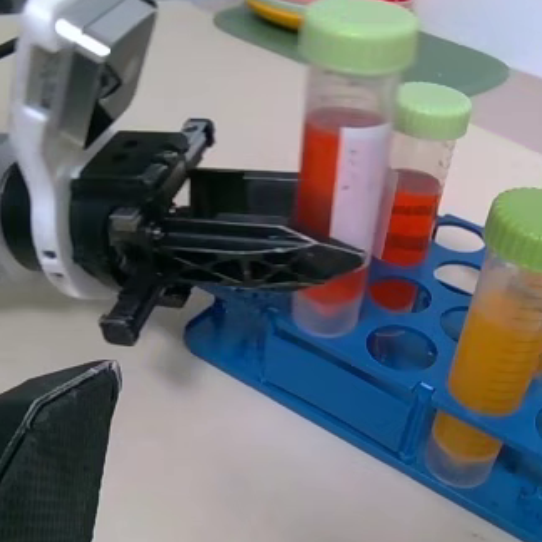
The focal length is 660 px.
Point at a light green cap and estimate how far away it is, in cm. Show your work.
Location: (362, 37)
Endpoints: (302, 28), (415, 44)
Apparent size = √((415 - 302)² + (44 - 28)²) = 114 px
Real size ≈ 3.6 cm
Distance from the camera = focal length · real size / apparent size = 660 · 3.6 / 114 = 20.8 cm
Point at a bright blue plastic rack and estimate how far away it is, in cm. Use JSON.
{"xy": [370, 385], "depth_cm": 27.4}
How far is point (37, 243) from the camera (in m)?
0.245
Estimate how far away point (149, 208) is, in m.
0.239
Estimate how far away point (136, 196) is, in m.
0.238
